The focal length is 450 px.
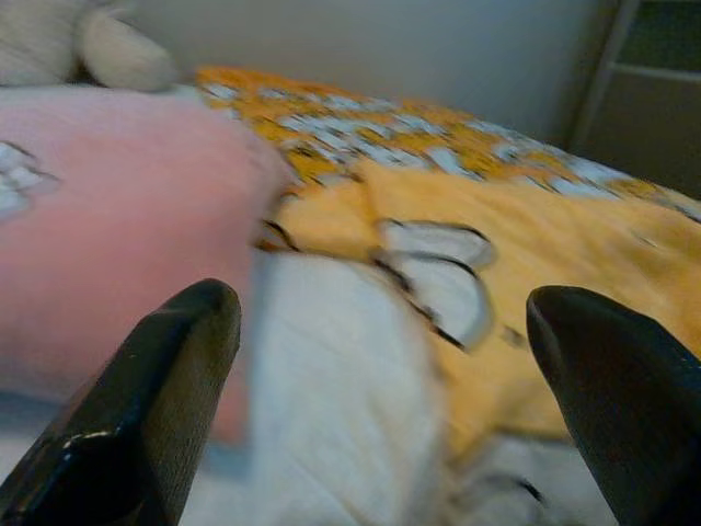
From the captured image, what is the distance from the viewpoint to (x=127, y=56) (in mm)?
1004

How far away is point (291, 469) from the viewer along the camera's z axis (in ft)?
0.941

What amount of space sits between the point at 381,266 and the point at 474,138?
26.33 inches

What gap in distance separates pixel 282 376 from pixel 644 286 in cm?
36.8

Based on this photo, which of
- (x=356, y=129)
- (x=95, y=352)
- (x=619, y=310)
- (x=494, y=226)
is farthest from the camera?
(x=356, y=129)

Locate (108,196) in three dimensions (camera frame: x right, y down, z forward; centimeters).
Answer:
(-14.3, -3.7, 26.8)

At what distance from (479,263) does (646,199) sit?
0.492m

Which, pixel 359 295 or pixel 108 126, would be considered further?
pixel 359 295

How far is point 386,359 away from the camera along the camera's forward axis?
0.354m

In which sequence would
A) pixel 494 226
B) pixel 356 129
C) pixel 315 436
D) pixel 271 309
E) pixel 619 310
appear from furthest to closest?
pixel 356 129 → pixel 494 226 → pixel 271 309 → pixel 315 436 → pixel 619 310

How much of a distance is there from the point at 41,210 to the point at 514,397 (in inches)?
12.95

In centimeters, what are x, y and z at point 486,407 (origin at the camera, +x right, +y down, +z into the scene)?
(10.0, 10.6, 31.8)

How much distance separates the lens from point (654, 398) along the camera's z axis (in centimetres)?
6.6

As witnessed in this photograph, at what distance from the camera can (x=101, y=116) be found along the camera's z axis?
34.3 cm

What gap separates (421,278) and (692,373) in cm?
34.0

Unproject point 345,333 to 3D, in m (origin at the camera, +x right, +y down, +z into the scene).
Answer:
(-0.002, 0.062, 0.371)

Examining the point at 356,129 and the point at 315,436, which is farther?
the point at 356,129

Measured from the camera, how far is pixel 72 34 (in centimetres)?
99.9

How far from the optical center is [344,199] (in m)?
0.515

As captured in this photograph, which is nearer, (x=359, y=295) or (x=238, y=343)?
(x=238, y=343)

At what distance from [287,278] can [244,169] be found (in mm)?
111

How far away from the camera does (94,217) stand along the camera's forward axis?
255 mm

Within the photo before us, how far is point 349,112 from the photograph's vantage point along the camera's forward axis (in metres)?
1.095
